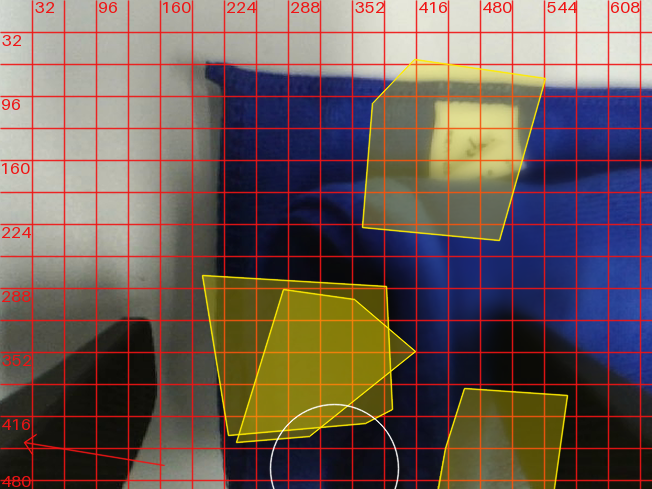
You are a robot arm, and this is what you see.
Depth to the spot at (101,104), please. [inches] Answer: 5.0 inches
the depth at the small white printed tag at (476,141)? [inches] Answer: 5.7 inches
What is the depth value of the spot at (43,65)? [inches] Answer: 4.8 inches
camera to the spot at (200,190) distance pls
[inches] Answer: 5.3 inches
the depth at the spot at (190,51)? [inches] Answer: 5.1 inches
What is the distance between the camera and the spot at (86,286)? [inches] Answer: 5.2 inches
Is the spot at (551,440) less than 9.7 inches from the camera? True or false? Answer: true
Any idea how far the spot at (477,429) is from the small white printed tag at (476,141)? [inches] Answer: 2.8 inches
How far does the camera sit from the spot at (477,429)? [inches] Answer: 4.7 inches
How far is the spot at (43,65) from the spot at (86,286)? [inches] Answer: 2.0 inches
